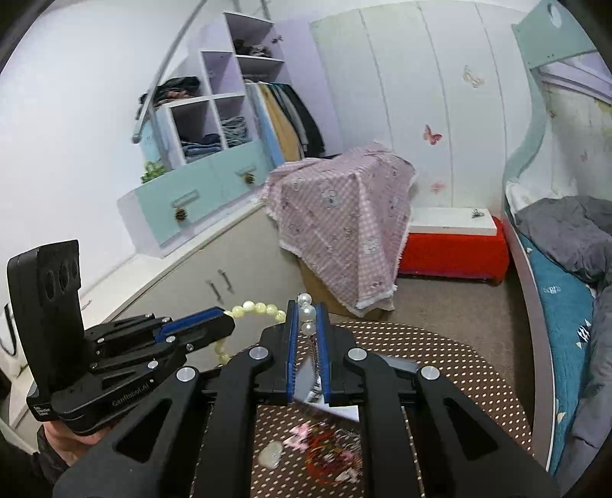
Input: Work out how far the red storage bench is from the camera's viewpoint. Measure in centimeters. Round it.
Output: 119 centimetres
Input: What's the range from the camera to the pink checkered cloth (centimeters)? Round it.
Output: 97 centimetres
